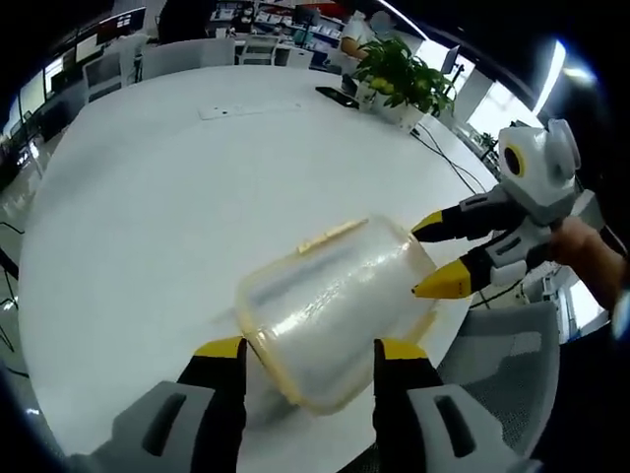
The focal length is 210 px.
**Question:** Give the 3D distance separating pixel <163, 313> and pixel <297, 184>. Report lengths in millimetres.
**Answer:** approx 239 mm

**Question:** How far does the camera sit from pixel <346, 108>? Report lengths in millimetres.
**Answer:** 575 mm or so.

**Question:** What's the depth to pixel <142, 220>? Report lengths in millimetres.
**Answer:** Somewhere near 189 mm.

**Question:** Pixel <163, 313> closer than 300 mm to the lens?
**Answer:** Yes.

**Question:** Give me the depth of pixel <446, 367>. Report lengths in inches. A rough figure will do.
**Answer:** It's about 9 in away.

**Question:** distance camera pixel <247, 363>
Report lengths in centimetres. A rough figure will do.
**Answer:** 16 cm from the camera.

